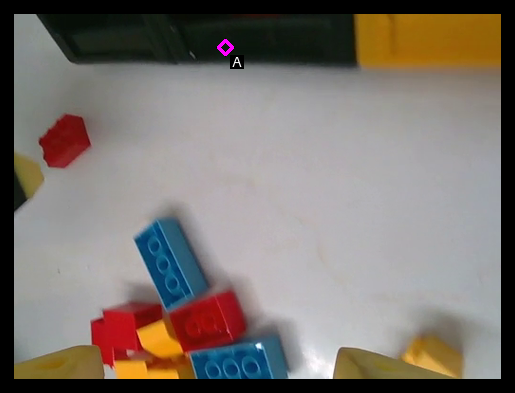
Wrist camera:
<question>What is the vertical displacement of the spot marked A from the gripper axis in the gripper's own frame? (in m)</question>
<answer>up by 0.071</answer>
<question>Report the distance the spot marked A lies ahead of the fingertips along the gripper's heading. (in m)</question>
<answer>0.180</answer>
